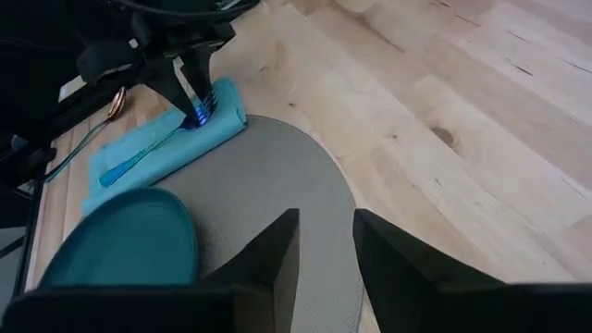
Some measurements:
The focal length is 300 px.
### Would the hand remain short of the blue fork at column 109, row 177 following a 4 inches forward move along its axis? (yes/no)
yes

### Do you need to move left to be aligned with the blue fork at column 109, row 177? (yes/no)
yes

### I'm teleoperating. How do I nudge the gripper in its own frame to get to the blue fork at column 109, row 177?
10.3 inches left, 3.8 inches down and 10.8 inches forward

